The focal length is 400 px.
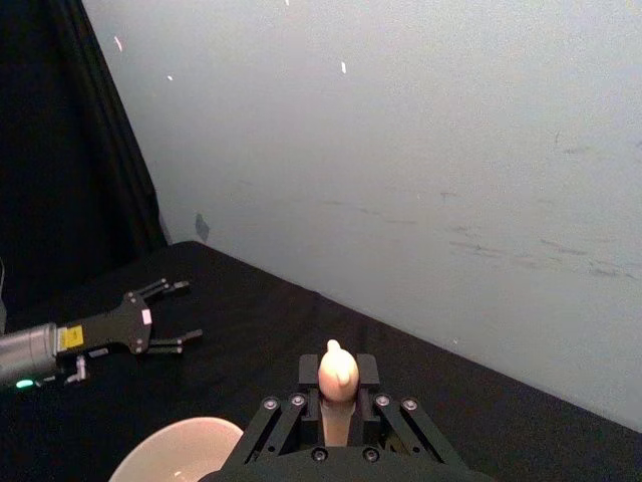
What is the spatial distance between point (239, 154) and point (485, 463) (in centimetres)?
56.4

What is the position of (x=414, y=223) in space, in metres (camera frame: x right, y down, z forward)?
(0.117, -0.022, 0.483)

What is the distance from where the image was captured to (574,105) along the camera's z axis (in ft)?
1.054

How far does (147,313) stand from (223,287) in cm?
29.1

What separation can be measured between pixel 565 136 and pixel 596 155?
0.029m

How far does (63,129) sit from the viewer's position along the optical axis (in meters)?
0.894

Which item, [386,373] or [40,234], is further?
[40,234]

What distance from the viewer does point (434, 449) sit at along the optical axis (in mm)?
115

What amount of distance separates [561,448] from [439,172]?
0.983 ft

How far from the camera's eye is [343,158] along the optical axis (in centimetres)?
52.1

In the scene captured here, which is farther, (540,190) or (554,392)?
(554,392)

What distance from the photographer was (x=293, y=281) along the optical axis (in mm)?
727

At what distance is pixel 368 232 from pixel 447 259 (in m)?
0.118

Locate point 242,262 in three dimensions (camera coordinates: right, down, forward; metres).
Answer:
(-0.159, 0.044, 0.820)

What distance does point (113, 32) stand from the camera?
0.815 meters

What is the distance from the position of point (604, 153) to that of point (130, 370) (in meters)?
0.620

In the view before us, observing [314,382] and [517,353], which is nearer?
[314,382]

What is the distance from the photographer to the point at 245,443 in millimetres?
114

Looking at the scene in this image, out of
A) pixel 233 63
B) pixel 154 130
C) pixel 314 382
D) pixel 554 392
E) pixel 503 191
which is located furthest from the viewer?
pixel 154 130

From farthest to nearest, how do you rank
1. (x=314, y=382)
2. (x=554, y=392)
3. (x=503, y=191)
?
(x=554, y=392) → (x=503, y=191) → (x=314, y=382)

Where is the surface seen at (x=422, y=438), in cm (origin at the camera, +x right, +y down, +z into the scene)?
(3.2, 6.1, 12.2)

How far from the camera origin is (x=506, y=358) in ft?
1.543

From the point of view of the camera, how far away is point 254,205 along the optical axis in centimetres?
71.9
